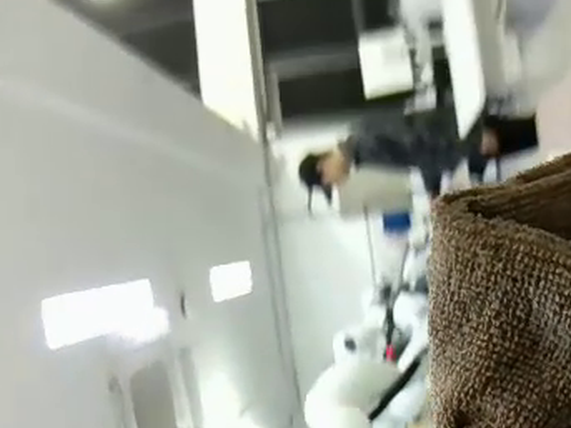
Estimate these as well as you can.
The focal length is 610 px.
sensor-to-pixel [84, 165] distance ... 2.8 metres
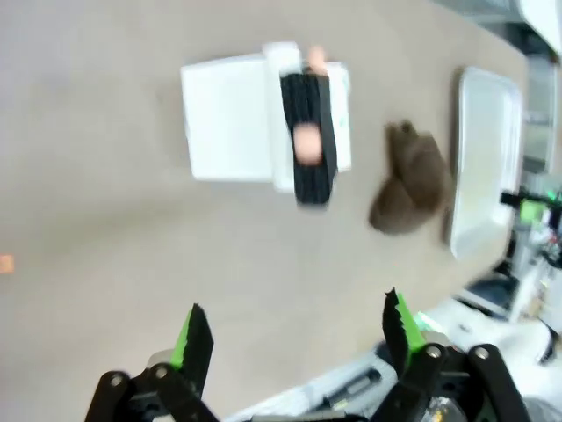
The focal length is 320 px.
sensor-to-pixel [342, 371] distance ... 0.8 metres
